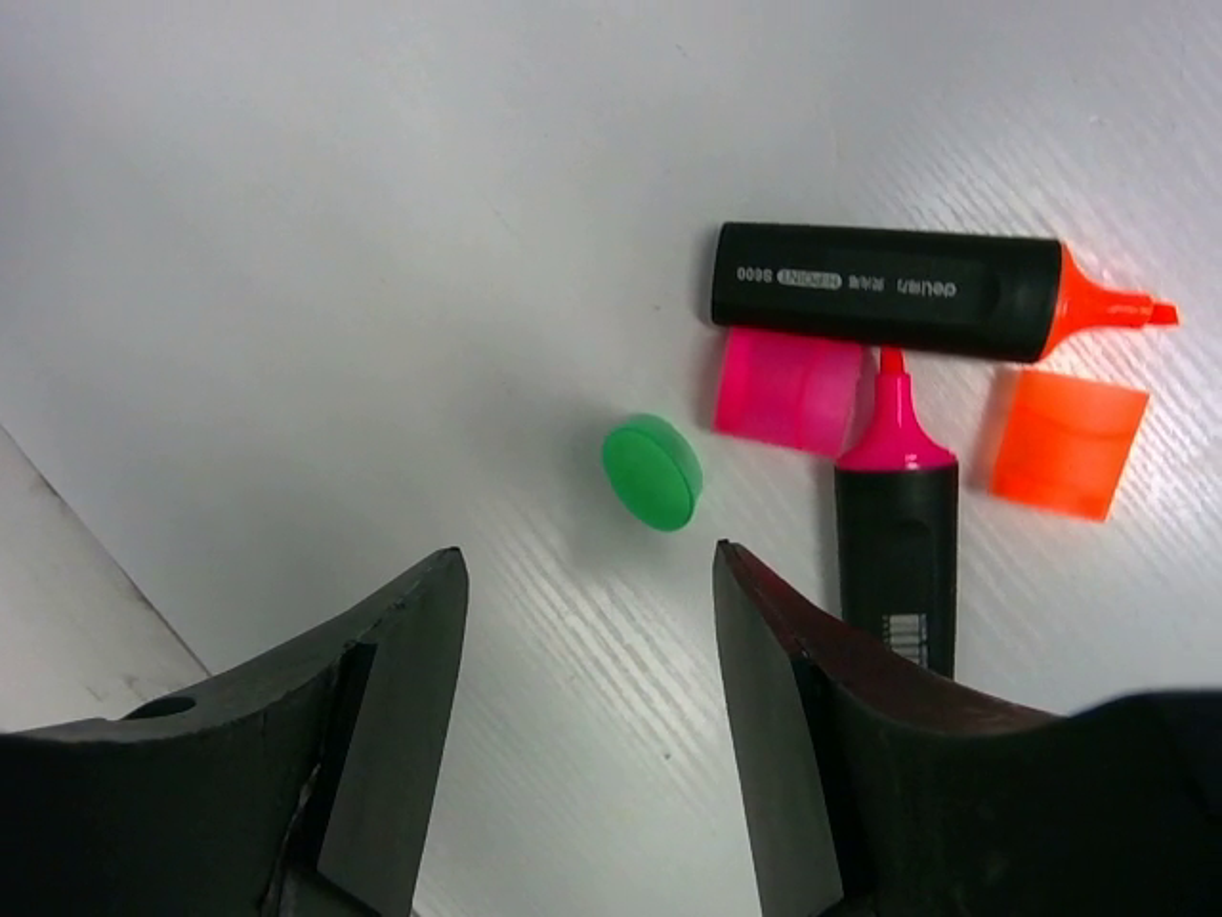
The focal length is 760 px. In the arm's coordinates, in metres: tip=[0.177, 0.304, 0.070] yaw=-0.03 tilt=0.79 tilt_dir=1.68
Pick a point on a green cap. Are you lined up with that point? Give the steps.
Green cap: at (652, 467)
Where the gripper would land if it went straight down: (620, 521)
Offset right in the image ≈ 0.010 m
Offset up in the image ≈ 0.017 m
Image right, in the arm's axes = (cos(yaw), sin(yaw)) = (cos(-0.03), sin(-0.03)) = (1.000, -0.030)
Image up, in the arm's axes = (-sin(yaw), cos(yaw)) = (0.030, 1.000)
Move = offset right × image right + offset up × image up = 0.010 × (1.000, -0.030) + 0.017 × (0.030, 1.000) = (0.011, 0.017) m
Target = tip + move = (0.177, 0.304) + (0.011, 0.017) = (0.188, 0.321) m
Distance to move = √(0.011² + 0.017²) = 0.02025 m
Lined up (within 0.02 m)? 0.02025 ≥ 0.02, so no
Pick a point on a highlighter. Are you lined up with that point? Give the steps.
Highlighter: at (990, 297)
Where the gripper would land if it went straight down: (620, 521)
Offset right in the image ≈ 0.082 m
Offset up in the image ≈ 0.052 m
Image right, in the arm's axes = (cos(yaw), sin(yaw)) = (cos(-0.03), sin(-0.03)) = (1.000, -0.030)
Image up, in the arm's axes = (-sin(yaw), cos(yaw)) = (0.030, 1.000)
Move = offset right × image right + offset up × image up = 0.082 × (1.000, -0.030) + 0.052 × (0.030, 1.000) = (0.084, 0.050) m
Target = tip + move = (0.177, 0.304) + (0.084, 0.050) = (0.261, 0.354) m
Distance to move = √(0.084² + 0.050²) = 0.098 m
Lined up (within 0.02 m)? 0.098 ≥ 0.02, so no
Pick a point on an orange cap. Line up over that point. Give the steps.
Orange cap: at (1072, 428)
Where the gripper would land if it went straight down: (620, 521)
Offset right in the image ≈ 0.102 m
Offset up in the image ≈ 0.024 m
Image right, in the arm's axes = (cos(yaw), sin(yaw)) = (cos(-0.03), sin(-0.03)) = (1.000, -0.030)
Image up, in the arm's axes = (-sin(yaw), cos(yaw)) = (0.030, 1.000)
Move = offset right × image right + offset up × image up = 0.102 × (1.000, -0.030) + 0.024 × (0.030, 1.000) = (0.103, 0.021) m
Target = tip + move = (0.177, 0.304) + (0.103, 0.021) = (0.280, 0.325) m
Distance to move = √(0.103² + 0.021²) = 0.105 m
Lined up before moving (within 0.02 m)? 0.105 ≥ 0.02, so no
